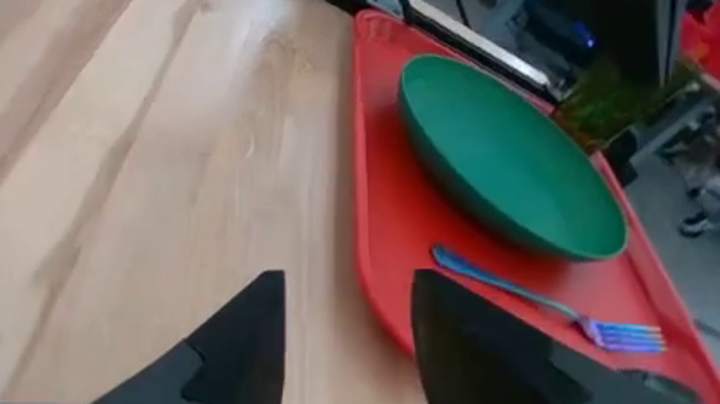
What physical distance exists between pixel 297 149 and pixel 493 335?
339mm

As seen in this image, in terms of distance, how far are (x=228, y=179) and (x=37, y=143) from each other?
11.1 cm

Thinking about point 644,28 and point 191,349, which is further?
point 644,28

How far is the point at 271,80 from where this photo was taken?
44.7cm

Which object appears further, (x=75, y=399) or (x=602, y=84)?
(x=602, y=84)

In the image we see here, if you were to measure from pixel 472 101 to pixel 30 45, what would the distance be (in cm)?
41.1

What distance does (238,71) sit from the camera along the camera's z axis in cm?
42.9

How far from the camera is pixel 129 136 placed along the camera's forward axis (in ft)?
1.044

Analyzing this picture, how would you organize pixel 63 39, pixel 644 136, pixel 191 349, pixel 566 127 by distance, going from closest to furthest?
pixel 191 349, pixel 63 39, pixel 566 127, pixel 644 136

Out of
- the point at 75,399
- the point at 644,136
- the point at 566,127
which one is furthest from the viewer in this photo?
the point at 644,136

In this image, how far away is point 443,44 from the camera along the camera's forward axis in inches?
26.71

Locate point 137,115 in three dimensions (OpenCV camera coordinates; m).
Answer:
(-0.138, -0.054, 0.334)

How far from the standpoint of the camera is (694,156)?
4.158 meters

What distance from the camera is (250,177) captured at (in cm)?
35.7

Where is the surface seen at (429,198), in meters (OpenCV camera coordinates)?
(0.054, -0.003, 0.460)

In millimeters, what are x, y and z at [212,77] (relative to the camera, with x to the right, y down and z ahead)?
(-110, -93, 404)

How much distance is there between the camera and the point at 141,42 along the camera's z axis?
1.258ft

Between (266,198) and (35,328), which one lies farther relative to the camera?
(266,198)

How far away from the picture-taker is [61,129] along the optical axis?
11.48 inches

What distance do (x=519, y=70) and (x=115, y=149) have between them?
1.979ft

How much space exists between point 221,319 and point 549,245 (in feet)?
1.306

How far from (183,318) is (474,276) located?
0.231m

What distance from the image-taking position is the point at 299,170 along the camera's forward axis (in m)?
0.391
